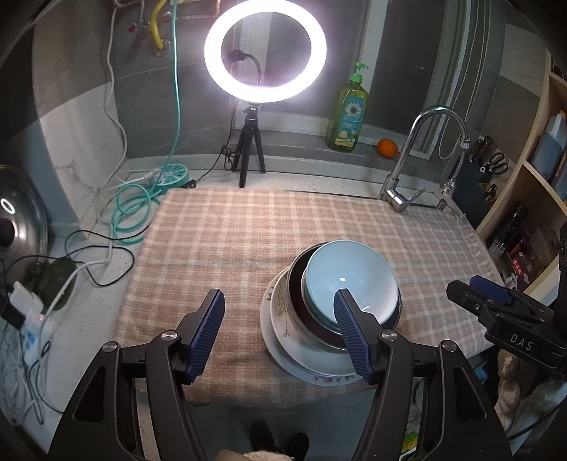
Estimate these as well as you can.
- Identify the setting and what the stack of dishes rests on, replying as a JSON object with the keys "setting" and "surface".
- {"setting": "kitchen-like area with a faucet", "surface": "checkered cloth"}
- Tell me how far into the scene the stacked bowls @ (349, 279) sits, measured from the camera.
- 23.6 cm
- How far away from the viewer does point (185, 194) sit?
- 48.3 cm
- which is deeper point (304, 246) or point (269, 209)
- point (269, 209)
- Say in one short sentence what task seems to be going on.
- A robot seems to be stacking or unstacking dishes.
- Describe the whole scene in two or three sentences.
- A stack of bowls and plates sits on a checkered cloth, with black robot grippers reaching in from the bottom and right edges. Behind the cloth are a lit ring light on a small tripod, a green bottle with a pump, an orange round fruit and a curved metal faucet. Cables and a teal hose lie on the left, and wooden shelves stand on the right.
